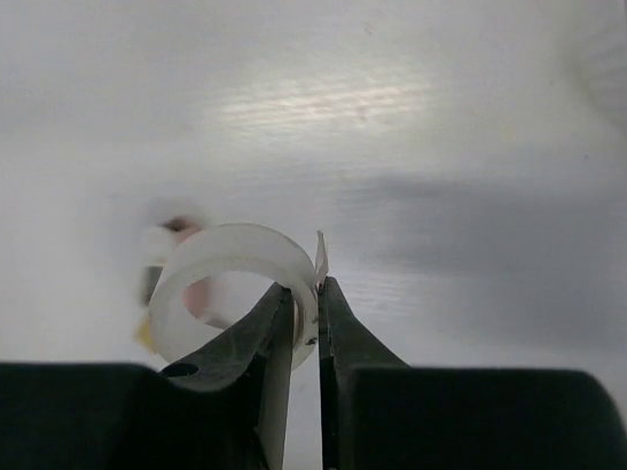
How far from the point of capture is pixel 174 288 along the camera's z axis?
0.131 meters

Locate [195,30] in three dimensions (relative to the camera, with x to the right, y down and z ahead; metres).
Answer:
(-0.063, -0.110, 0.240)

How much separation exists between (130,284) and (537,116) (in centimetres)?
26.6

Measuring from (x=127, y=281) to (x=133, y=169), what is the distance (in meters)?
0.079

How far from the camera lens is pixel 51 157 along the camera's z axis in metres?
0.300

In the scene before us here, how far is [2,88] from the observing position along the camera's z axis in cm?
29.8

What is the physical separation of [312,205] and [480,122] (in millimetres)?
95

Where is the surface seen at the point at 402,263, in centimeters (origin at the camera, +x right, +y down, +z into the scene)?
(4.8, 1.5, 23.8)

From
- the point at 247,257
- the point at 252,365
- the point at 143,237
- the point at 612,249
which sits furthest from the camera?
the point at 143,237

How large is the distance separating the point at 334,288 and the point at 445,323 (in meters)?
0.131

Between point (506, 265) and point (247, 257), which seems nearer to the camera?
point (247, 257)

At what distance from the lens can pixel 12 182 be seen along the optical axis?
32.0cm

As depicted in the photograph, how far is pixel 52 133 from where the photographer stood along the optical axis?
294 mm

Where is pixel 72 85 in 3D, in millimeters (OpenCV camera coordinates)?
(-148, -92, 278)

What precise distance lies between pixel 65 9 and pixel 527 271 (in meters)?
0.296

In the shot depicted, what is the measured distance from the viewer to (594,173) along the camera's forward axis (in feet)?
0.641

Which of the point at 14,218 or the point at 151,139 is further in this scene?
the point at 14,218

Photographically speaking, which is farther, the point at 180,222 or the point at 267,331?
the point at 180,222

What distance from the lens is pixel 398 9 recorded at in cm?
20.4

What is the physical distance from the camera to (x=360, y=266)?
0.247 m

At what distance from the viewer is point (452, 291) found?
23.4cm

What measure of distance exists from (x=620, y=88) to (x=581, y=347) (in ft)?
0.404

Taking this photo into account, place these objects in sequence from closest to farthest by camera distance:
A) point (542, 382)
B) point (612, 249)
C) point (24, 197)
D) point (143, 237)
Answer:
point (542, 382)
point (612, 249)
point (143, 237)
point (24, 197)
